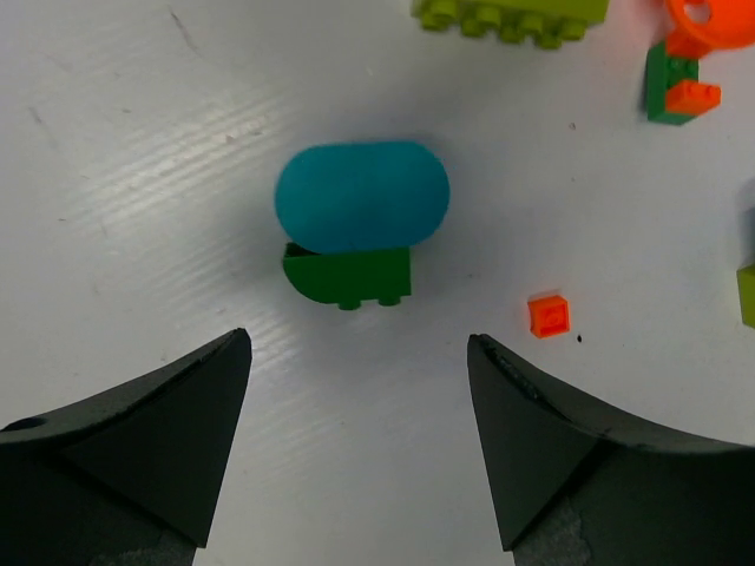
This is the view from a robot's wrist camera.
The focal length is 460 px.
Operator: If a rail moved the gripper sideways until it reached the green brick @ (746, 276), would it carry the gripper right or left in the camera image?
Robot: right
Operator: To nest the green brick @ (746, 276) onto the teal oval lego @ (347, 197), which horizontal direction must the green brick @ (746, 276) move as the camera sees it: right or left?
Robot: left
